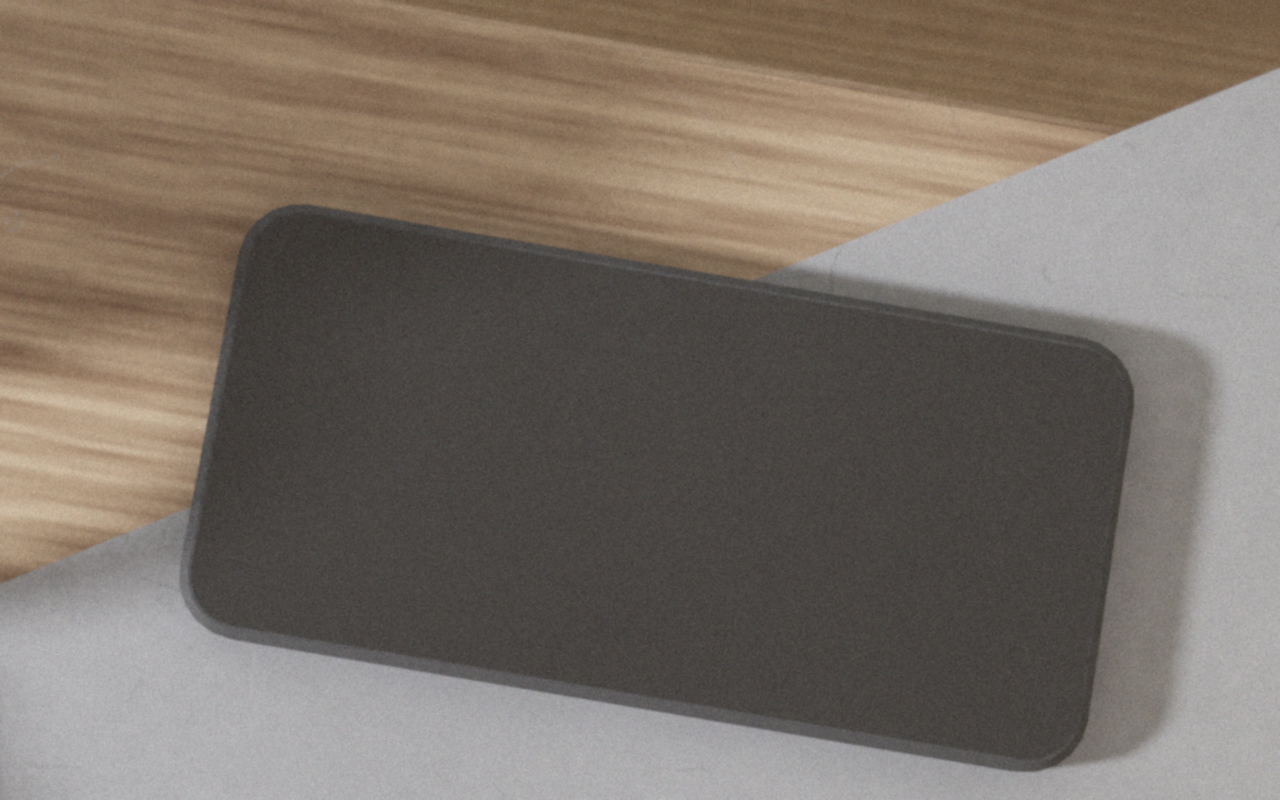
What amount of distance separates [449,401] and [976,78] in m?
0.695

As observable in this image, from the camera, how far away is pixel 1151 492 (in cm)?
49.3

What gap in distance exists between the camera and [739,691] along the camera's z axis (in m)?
0.478

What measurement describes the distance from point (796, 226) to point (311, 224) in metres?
0.080

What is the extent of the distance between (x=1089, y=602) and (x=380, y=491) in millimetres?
116

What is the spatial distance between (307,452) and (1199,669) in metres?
0.150

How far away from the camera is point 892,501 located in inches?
19.01

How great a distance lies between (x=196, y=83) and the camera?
1.627 feet

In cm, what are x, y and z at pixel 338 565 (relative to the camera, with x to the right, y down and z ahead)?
(-4.8, 2.7, 47.8)

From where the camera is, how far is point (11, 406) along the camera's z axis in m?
0.488

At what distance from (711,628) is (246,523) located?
0.251 feet

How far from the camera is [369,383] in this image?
482 millimetres

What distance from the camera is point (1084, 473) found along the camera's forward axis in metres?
0.485

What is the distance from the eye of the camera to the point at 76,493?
486 mm

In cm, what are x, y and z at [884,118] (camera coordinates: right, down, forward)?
(4.1, -4.7, 50.0)

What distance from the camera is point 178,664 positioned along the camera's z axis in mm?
483

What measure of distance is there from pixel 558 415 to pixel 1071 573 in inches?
3.42

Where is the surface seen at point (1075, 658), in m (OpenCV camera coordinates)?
(0.070, 0.042, 0.481)
